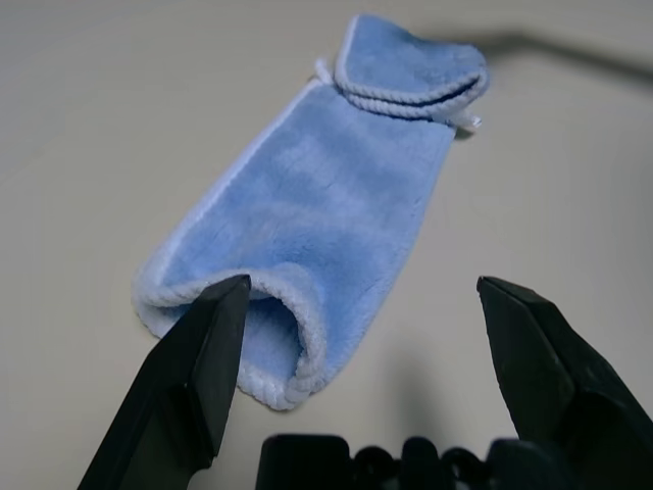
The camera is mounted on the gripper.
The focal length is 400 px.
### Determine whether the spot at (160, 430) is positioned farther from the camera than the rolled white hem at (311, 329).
no

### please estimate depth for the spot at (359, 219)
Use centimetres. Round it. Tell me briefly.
Looks like 16 centimeters.

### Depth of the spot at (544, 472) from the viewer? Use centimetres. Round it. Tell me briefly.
6 centimeters.

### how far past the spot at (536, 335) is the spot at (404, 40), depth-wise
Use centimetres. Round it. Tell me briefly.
That's about 16 centimeters.

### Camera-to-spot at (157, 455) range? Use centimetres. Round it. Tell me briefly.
Its depth is about 7 centimeters.

